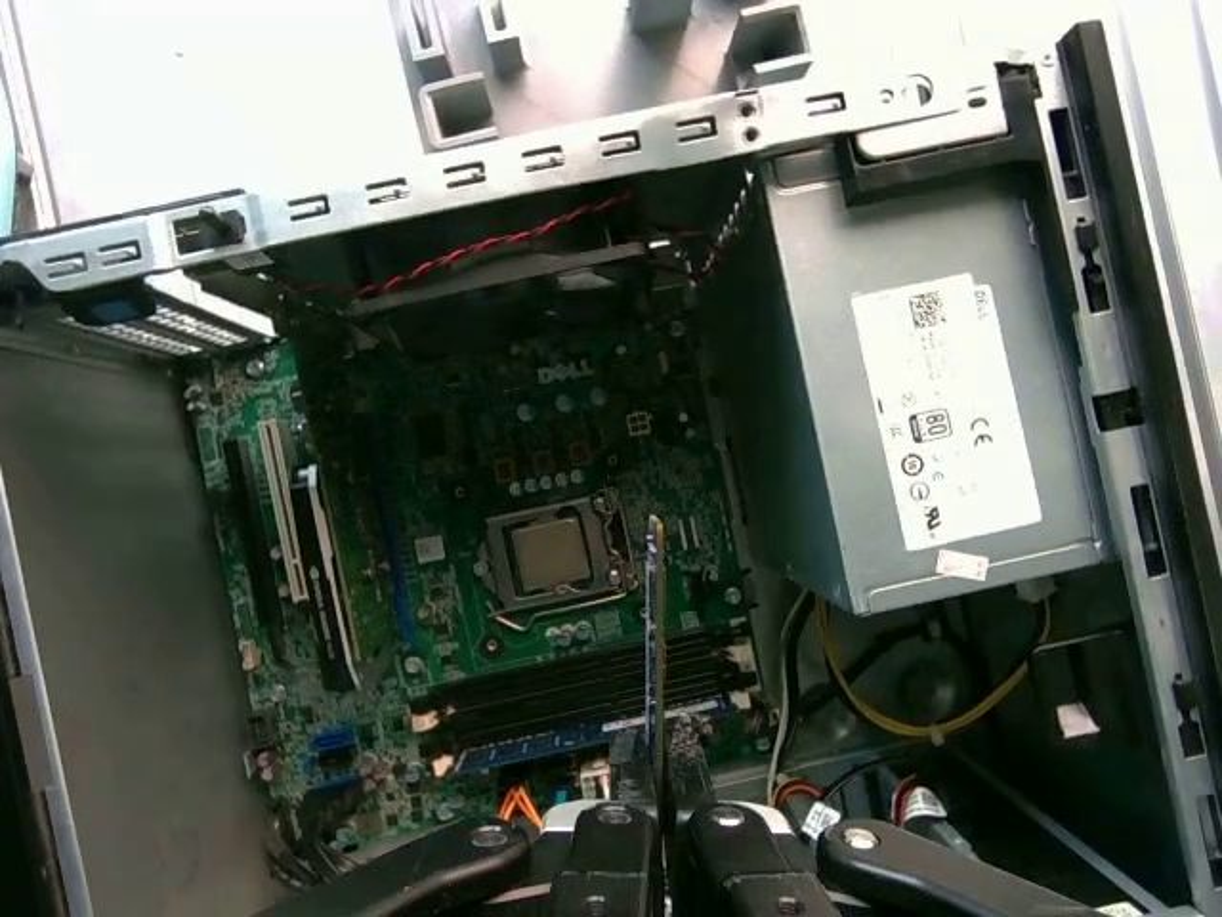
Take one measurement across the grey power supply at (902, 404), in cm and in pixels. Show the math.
Actual size ~ 11.9 cm
Endpoints: (868, 208), (937, 599)
Size in pixels = sqrt((937 - 868)**2 + (599 - 208)**2) = 397 px
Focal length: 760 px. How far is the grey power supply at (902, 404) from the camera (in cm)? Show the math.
Distance from the camera = focal length * actual size / size in pixels = 760 * 11.9 / 397 = 22.8 cm
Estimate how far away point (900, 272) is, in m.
0.226
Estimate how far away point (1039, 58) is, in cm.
21.9
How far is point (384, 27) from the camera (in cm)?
37.9
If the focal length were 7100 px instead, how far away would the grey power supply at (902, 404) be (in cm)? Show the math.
Distance from the camera = focal length * actual size / size in pixels = 7100 * 11.9 / 397 = 212.8 cm
